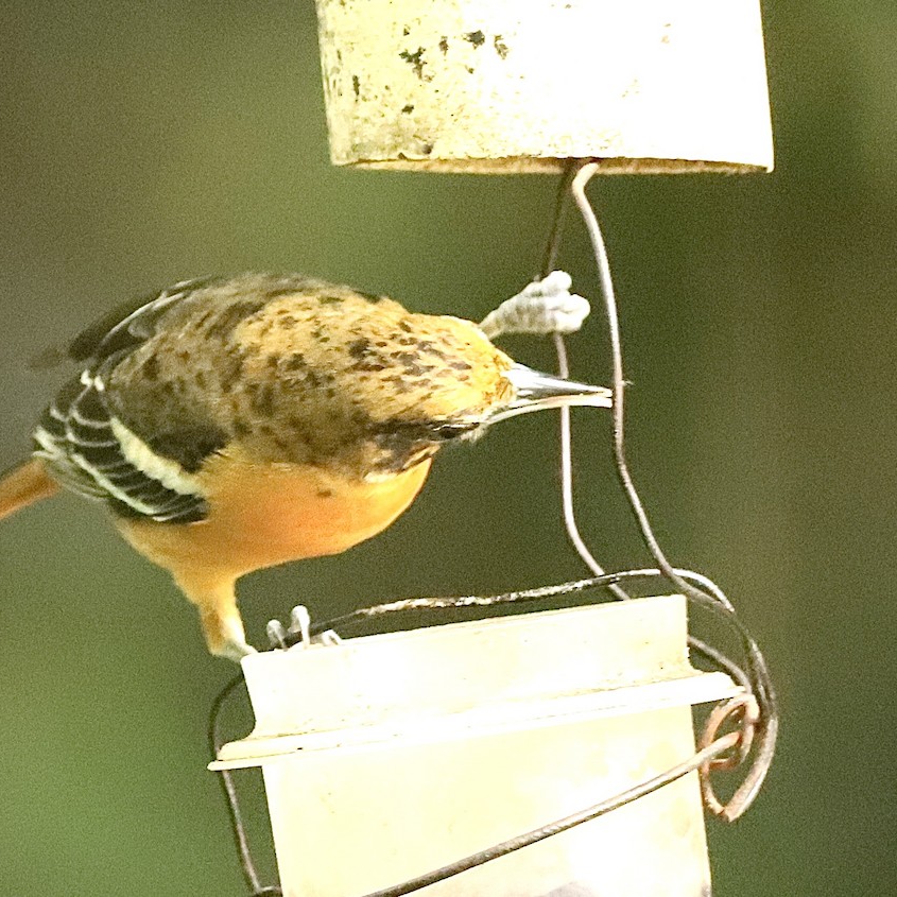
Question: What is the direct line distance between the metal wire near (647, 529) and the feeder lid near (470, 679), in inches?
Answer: 1.9 in.

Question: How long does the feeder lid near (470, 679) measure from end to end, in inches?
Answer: 3.9 in.

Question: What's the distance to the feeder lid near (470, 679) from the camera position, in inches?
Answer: 17.6 in.

